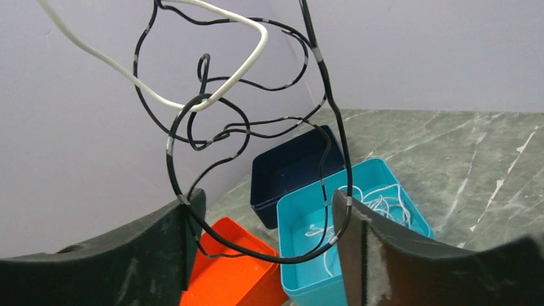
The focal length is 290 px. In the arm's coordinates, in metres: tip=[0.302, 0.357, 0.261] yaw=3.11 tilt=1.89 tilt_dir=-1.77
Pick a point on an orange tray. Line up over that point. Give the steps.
Orange tray: at (251, 301)
Where the gripper would land: below the picture
Gap right in the picture ≈ -0.133 m
Gap up in the picture ≈ 0.113 m
Picture right, in the arm's axes = (cos(yaw), sin(yaw)) = (cos(3.11), sin(3.11)) = (-1.000, 0.032)
Picture up, in the arm's axes = (-sin(yaw), cos(yaw)) = (-0.032, -1.000)
Move = gap right · picture right + gap up · picture up = -0.133 · (-1.000, 0.032) + 0.113 · (-0.032, -1.000) = (0.129, -0.117) m
Target = tip + move = (0.302, 0.357) + (0.129, -0.117) = (0.431, 0.240) m
Length of the move = √(0.129² + (-0.117)²) = 0.174 m
Already lined up (within 0.02 m)? 0.174 ≥ 0.02, so no
